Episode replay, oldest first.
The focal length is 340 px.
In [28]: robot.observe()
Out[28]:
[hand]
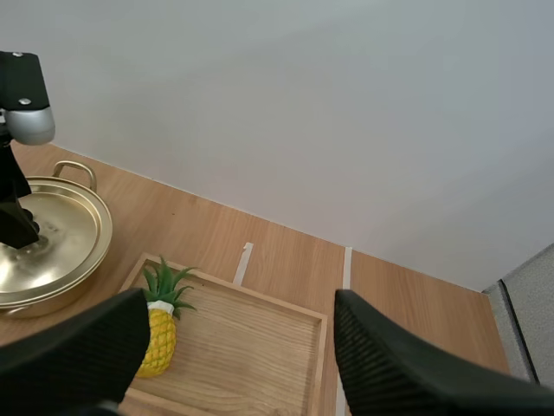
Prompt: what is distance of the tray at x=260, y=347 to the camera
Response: 0.414 metres.

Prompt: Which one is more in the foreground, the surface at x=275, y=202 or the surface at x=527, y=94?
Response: The surface at x=527, y=94.

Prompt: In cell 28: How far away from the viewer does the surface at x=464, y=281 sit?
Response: 0.579 metres.

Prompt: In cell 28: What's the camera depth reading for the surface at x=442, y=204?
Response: 0.472 metres.

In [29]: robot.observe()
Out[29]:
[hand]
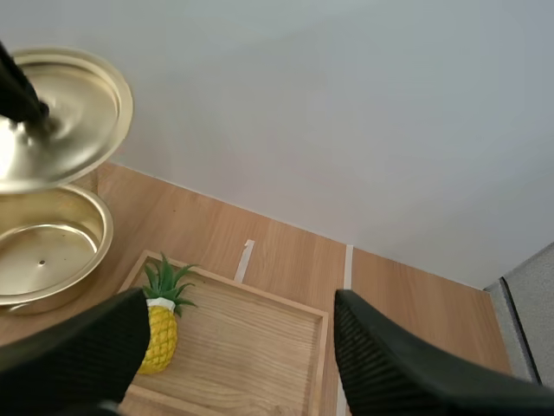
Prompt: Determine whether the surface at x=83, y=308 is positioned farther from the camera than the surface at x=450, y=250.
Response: No.

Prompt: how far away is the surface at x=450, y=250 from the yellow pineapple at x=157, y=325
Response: 0.448 metres.

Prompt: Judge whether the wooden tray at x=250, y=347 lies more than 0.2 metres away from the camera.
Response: Yes.

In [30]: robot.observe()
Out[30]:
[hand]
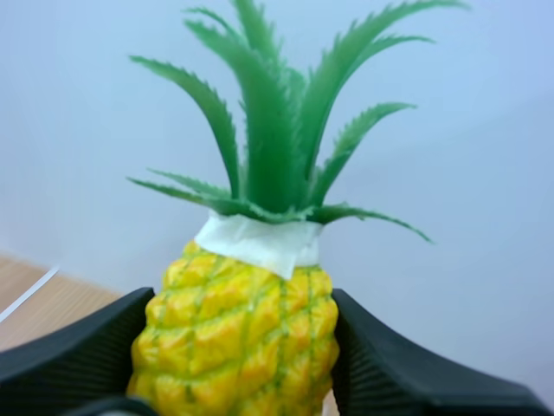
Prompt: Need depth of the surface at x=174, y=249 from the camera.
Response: 0.403 metres.

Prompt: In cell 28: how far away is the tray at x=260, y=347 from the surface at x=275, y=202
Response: 0.220 metres.

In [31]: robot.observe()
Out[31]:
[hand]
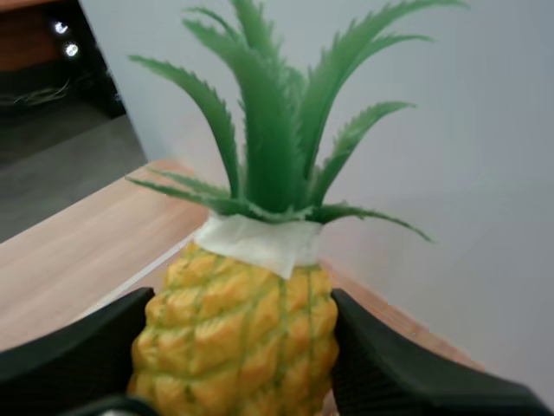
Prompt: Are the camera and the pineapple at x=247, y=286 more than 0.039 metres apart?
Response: Yes.

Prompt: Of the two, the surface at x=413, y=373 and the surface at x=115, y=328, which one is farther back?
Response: The surface at x=115, y=328.

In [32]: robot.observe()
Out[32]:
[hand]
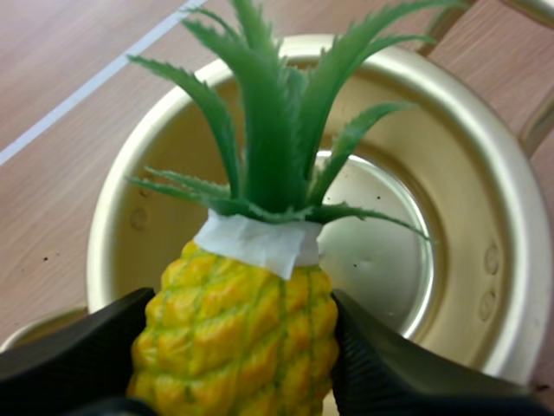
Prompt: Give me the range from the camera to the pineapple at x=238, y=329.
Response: 0.077 metres.

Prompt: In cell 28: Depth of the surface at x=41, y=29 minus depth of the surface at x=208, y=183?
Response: -0.130 metres.

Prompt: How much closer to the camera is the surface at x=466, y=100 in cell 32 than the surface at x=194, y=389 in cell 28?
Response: 0.255 metres.

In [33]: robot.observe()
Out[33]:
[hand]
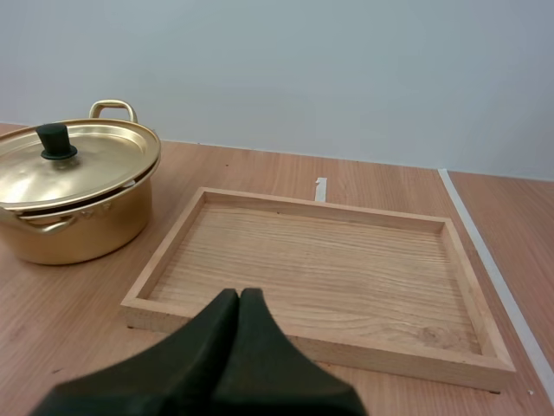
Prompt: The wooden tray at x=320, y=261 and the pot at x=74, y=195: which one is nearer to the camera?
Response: The pot.

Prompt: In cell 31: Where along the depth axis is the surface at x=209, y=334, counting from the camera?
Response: 0.079 metres.

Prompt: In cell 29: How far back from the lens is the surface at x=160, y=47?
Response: 0.394 metres.

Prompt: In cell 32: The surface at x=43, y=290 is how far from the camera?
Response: 0.230 metres.

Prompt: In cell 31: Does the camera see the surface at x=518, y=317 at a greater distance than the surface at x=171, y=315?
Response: Yes.

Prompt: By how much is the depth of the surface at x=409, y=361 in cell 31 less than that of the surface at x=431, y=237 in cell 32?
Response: 0.093 metres.

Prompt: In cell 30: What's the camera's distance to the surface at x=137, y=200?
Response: 0.374 metres.

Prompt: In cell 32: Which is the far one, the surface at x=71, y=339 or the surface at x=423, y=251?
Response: The surface at x=423, y=251.

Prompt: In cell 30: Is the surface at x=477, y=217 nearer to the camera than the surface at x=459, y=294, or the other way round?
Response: The surface at x=477, y=217.

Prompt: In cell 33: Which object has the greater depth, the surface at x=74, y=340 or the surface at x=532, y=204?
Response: The surface at x=532, y=204.

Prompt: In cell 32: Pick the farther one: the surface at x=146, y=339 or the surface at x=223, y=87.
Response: The surface at x=223, y=87.

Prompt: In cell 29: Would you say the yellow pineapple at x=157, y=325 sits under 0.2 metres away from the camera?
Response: No.

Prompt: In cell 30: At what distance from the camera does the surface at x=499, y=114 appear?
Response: 0.224 metres.

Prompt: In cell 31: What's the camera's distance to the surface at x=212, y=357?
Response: 0.078 metres.

